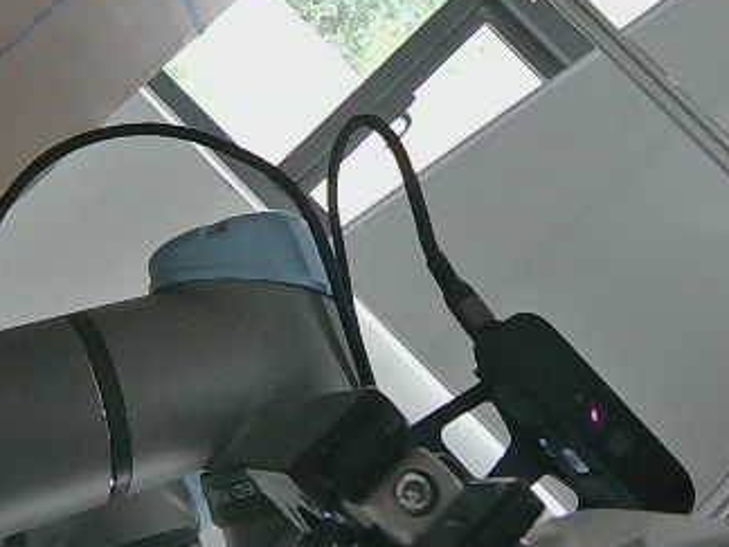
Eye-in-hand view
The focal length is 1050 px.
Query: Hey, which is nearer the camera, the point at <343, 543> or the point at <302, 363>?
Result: The point at <343, 543>.
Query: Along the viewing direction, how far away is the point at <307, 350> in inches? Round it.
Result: 18 inches.
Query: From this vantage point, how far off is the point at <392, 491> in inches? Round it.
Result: 12 inches.
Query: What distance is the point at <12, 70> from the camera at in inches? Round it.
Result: 40 inches.
